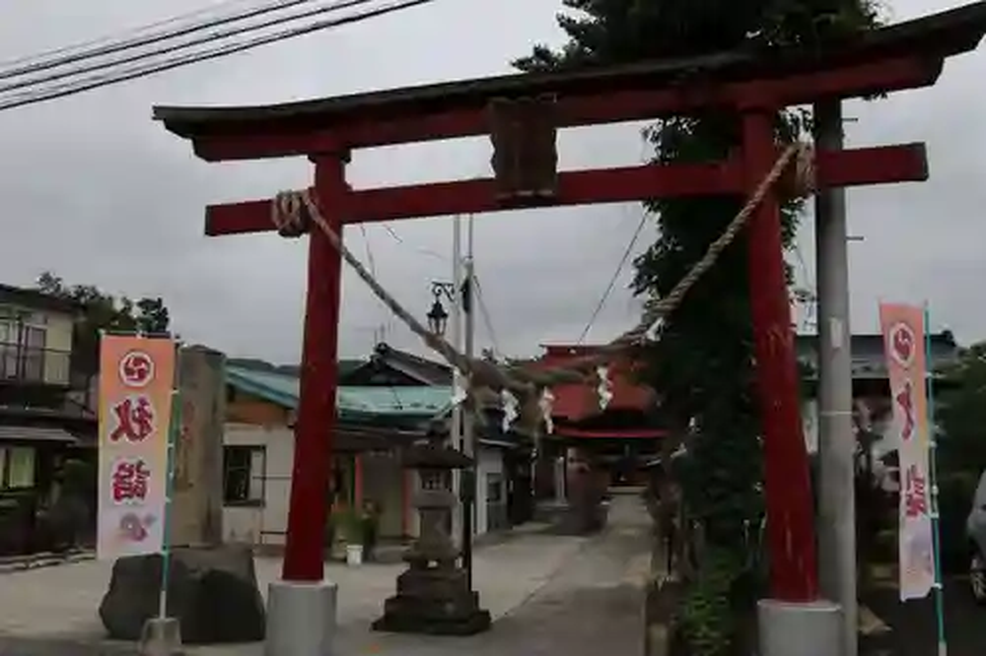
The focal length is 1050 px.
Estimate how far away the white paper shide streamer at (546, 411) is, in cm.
780.7
